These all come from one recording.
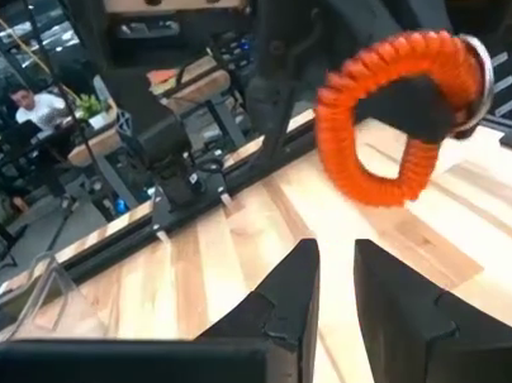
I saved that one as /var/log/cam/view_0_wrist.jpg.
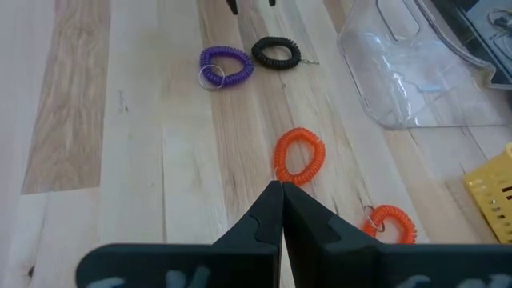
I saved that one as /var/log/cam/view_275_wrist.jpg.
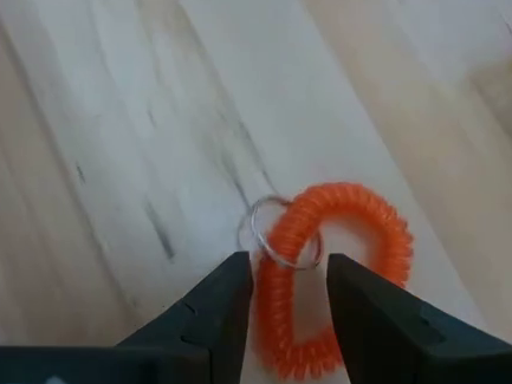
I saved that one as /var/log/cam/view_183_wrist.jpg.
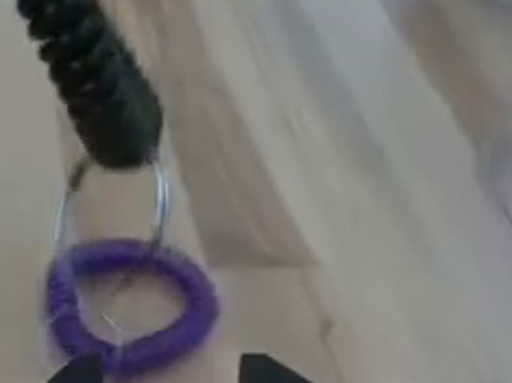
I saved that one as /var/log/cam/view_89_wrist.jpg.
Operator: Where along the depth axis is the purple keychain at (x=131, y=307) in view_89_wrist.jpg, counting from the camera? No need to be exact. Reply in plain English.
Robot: The photo places the purple keychain at (x=131, y=307) in view_89_wrist.jpg at a depth of 8 in.
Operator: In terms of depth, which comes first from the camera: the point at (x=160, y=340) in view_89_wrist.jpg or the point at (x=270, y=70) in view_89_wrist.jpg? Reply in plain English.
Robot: In the depth comparison of the point at (x=160, y=340) in view_89_wrist.jpg and the point at (x=270, y=70) in view_89_wrist.jpg, the closer one is the point at (x=160, y=340) in view_89_wrist.jpg.
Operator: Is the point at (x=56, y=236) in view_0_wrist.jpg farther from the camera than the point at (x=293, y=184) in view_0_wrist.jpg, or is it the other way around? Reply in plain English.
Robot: When the point at (x=56, y=236) in view_0_wrist.jpg and the point at (x=293, y=184) in view_0_wrist.jpg are compared by camera distance, the farther is the point at (x=56, y=236) in view_0_wrist.jpg.
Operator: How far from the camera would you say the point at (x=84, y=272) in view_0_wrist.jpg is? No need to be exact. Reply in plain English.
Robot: The distance from the camera to the point at (x=84, y=272) in view_0_wrist.jpg comes out to 25 in.
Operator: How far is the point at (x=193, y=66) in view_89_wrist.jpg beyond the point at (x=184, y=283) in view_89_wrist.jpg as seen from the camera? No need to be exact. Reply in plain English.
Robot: The distance from the camera to the point at (x=193, y=66) in view_89_wrist.jpg minus the distance to the point at (x=184, y=283) in view_89_wrist.jpg comes out to 3 in.
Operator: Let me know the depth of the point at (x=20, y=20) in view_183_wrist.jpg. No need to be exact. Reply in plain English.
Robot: The distance between the lens and the point at (x=20, y=20) in view_183_wrist.jpg is 4 in.
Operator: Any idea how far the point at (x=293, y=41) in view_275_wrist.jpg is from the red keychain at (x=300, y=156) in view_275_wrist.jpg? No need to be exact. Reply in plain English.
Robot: Going straight from the point at (x=293, y=41) in view_275_wrist.jpg to the red keychain at (x=300, y=156) in view_275_wrist.jpg covers 6 in.
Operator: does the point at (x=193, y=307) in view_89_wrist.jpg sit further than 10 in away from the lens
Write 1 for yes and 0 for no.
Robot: 0
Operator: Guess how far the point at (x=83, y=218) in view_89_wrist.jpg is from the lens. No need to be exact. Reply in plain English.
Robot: The z-distance from the camera to the point at (x=83, y=218) in view_89_wrist.jpg is 9 in.
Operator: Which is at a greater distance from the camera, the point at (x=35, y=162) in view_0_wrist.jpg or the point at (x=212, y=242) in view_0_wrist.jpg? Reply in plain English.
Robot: Comparing the point at (x=212, y=242) in view_0_wrist.jpg and the point at (x=35, y=162) in view_0_wrist.jpg, the more distant object is the point at (x=35, y=162) in view_0_wrist.jpg.
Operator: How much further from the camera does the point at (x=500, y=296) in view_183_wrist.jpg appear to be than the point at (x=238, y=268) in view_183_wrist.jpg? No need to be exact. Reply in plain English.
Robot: Along the optical axis, the point at (x=500, y=296) in view_183_wrist.jpg is offset behind the point at (x=238, y=268) in view_183_wrist.jpg by 1 in.
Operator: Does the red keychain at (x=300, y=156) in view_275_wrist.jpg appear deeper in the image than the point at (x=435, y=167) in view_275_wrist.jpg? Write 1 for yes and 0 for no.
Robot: 0
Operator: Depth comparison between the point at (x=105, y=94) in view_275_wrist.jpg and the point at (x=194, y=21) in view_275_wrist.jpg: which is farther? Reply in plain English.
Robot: Between the point at (x=105, y=94) in view_275_wrist.jpg and the point at (x=194, y=21) in view_275_wrist.jpg, the greater distance from the camera belongs to the point at (x=194, y=21) in view_275_wrist.jpg.
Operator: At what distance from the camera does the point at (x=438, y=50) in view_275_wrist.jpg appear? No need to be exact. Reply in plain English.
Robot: As far as I can tell, the point at (x=438, y=50) in view_275_wrist.jpg is 8 in from the camera.
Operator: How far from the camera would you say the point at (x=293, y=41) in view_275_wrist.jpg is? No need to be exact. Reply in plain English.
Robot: The point at (x=293, y=41) in view_275_wrist.jpg appears at a camera distance of 12 in.
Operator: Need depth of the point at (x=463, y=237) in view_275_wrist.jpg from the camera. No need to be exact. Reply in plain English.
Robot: The z-distance from the camera to the point at (x=463, y=237) in view_275_wrist.jpg is 9 in.
